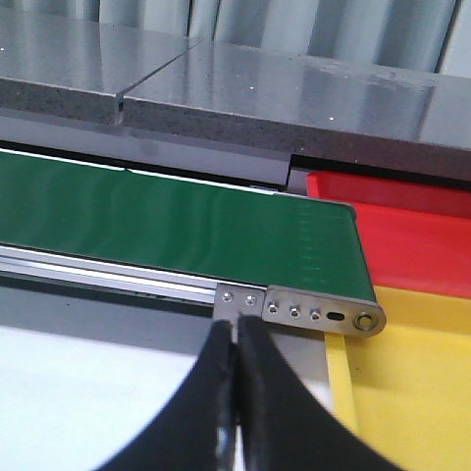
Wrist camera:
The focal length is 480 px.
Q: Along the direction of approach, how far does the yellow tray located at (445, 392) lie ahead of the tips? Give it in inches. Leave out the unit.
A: 7.4
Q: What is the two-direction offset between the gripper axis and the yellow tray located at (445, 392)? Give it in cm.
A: 14.8 right / 16.4 down
